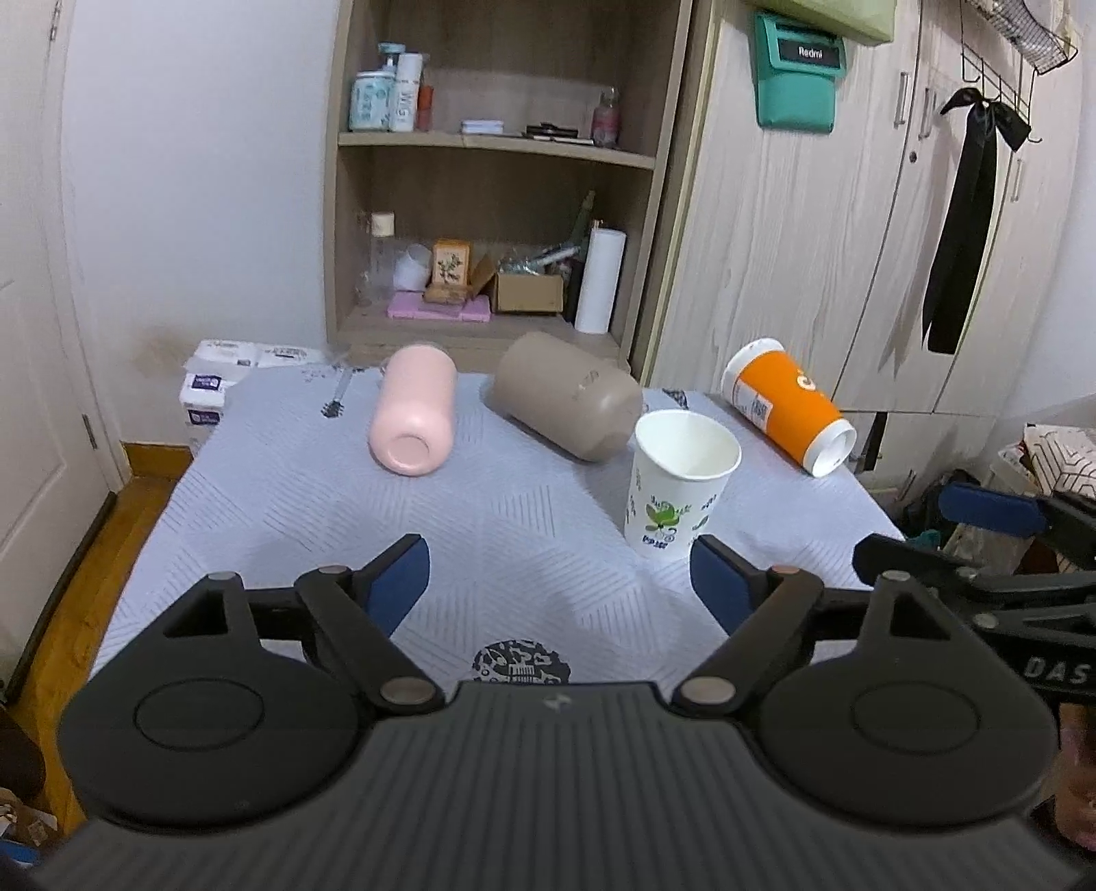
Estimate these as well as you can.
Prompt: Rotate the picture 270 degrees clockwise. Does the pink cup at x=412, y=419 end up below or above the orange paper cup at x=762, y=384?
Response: Below

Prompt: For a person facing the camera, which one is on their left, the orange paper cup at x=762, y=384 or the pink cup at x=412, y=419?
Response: The orange paper cup

